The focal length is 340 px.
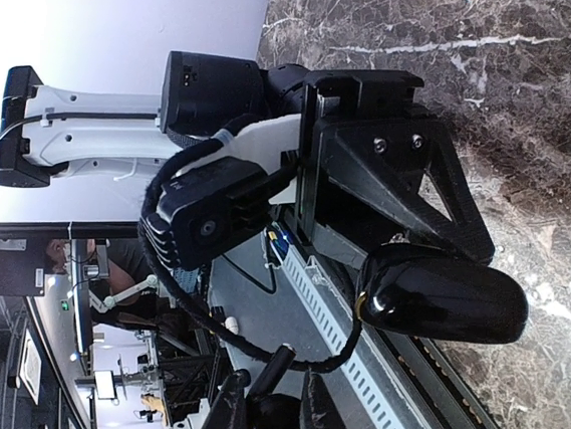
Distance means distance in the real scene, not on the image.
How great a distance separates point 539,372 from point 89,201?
0.80 meters

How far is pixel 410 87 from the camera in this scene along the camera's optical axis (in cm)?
15.8

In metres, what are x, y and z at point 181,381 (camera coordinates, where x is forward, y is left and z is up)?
(3.005, 1.015, -1.642)

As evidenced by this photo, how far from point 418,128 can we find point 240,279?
0.58m

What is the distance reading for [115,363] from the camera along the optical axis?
10.177 feet

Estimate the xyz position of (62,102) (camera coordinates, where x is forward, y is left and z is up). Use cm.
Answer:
(22.9, 18.0, 9.1)

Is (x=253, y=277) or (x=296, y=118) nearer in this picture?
(x=296, y=118)

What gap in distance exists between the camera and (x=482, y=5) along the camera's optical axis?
0.20m

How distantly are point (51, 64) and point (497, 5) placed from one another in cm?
68.9

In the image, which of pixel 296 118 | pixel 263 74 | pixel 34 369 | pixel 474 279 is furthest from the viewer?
pixel 34 369

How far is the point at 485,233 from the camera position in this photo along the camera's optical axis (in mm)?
116

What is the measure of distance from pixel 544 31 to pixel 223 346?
0.84m

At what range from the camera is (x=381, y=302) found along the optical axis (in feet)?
0.29

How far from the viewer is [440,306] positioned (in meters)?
0.08

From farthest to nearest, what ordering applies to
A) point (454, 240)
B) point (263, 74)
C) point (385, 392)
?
point (385, 392), point (263, 74), point (454, 240)

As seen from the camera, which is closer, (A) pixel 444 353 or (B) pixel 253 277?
(A) pixel 444 353

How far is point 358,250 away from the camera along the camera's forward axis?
148 mm

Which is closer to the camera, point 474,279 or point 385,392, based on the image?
point 474,279

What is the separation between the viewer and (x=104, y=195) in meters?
0.69

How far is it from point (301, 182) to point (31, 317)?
532.3 centimetres

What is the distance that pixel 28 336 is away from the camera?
12.345 feet

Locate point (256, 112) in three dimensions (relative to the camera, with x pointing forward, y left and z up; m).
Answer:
(0.217, 0.019, 0.067)

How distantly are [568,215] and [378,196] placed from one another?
137 millimetres
